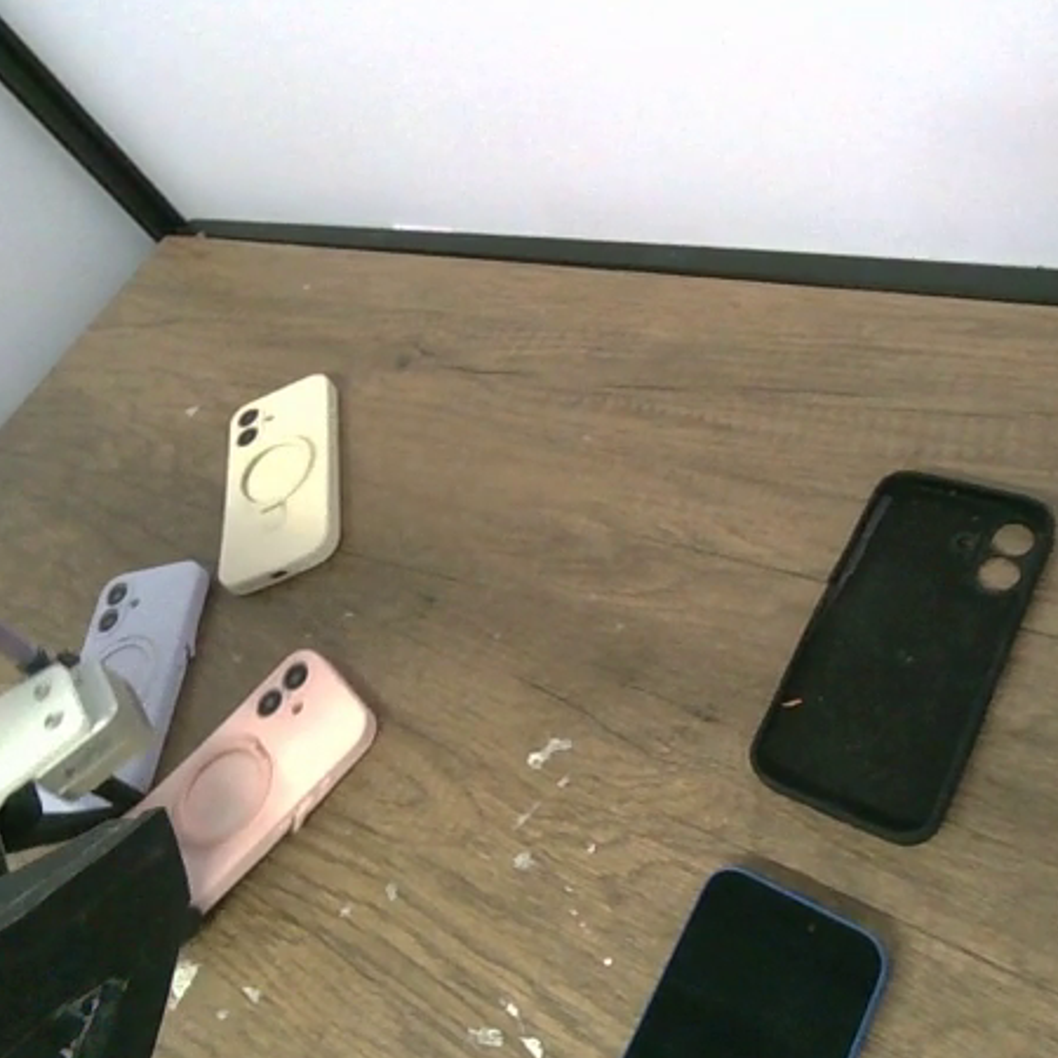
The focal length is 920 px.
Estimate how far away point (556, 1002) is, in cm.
34.8
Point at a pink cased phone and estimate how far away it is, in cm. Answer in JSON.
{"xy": [273, 762], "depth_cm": 44.4}
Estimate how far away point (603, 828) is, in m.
0.378
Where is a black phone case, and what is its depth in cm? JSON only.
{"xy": [868, 730], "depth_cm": 35.5}
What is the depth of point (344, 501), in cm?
54.4
